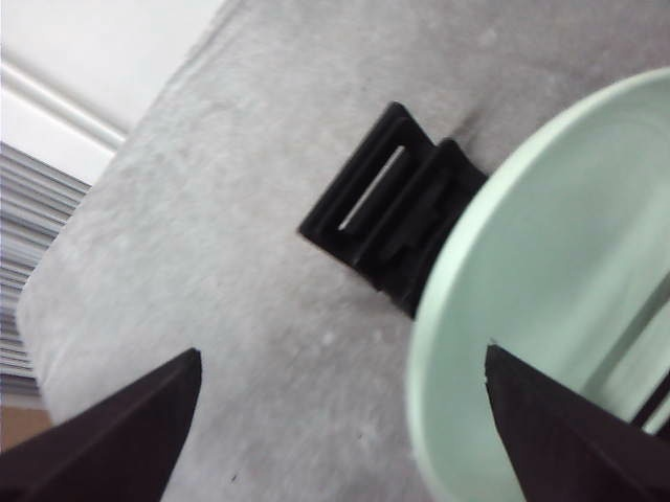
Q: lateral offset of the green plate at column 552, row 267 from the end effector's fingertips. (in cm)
Right 8.5 cm.
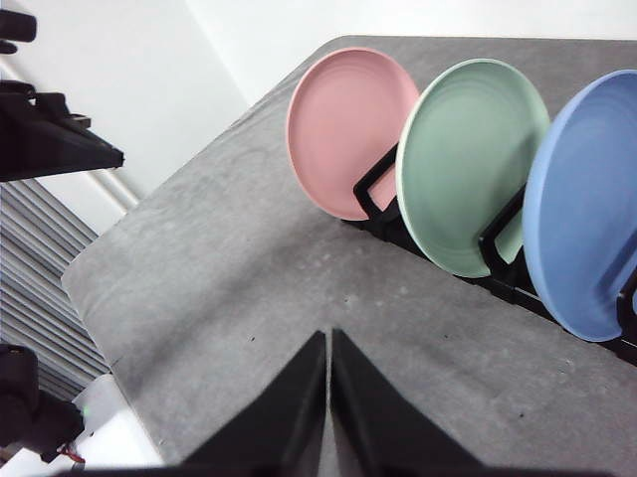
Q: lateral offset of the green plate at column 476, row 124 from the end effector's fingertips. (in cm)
Right 14.3 cm.
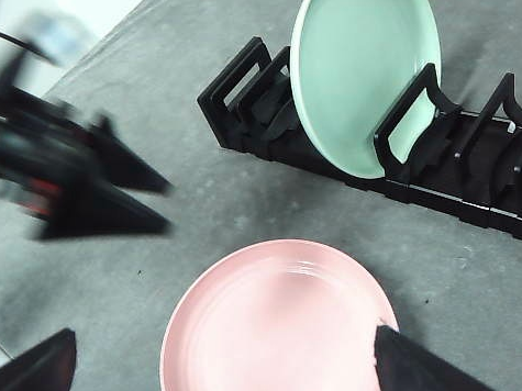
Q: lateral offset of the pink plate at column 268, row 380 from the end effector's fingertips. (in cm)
Right 3.6 cm.
